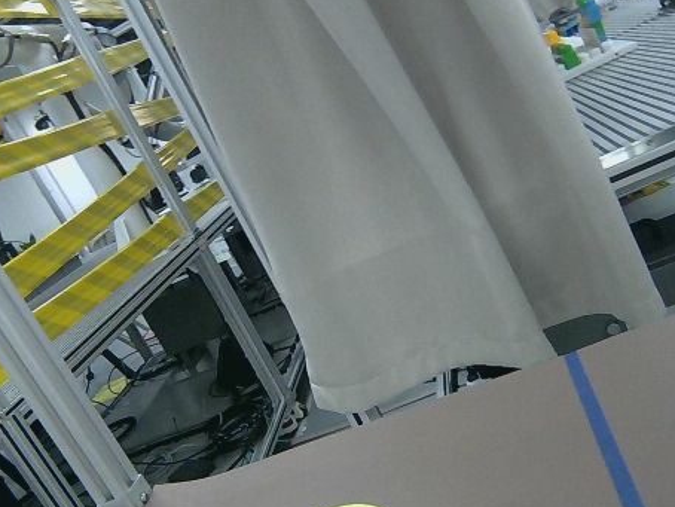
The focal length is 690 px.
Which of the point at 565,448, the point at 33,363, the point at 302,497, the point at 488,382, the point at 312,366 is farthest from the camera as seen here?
the point at 312,366

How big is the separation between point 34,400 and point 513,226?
0.493m

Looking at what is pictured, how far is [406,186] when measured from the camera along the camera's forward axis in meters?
0.738

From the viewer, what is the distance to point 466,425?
1.574 ft

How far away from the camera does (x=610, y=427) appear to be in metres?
0.410

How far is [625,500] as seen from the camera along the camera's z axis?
35.0 centimetres

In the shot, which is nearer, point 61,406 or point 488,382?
point 488,382

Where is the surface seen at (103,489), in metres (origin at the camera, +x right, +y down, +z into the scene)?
(-0.202, 0.205, 0.591)

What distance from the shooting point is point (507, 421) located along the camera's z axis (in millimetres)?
463

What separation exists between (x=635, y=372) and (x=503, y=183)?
0.312 meters

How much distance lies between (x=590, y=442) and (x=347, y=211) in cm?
41.3

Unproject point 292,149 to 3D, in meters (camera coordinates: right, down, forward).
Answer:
(-0.049, -0.112, 0.749)

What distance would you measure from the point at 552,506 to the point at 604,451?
49mm

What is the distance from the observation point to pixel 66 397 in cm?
59.5

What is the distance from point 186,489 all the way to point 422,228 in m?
0.357

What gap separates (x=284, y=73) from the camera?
28.75 inches

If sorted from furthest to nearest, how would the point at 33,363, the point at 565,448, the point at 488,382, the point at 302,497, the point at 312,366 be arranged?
the point at 312,366 > the point at 33,363 > the point at 488,382 > the point at 302,497 > the point at 565,448

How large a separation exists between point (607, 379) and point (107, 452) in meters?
0.416

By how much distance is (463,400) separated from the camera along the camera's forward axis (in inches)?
20.55

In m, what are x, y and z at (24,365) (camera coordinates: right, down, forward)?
(-0.266, 0.095, 0.585)

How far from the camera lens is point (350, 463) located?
1.666 feet

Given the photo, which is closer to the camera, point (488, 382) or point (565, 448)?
point (565, 448)

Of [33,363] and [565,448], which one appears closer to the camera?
[565,448]
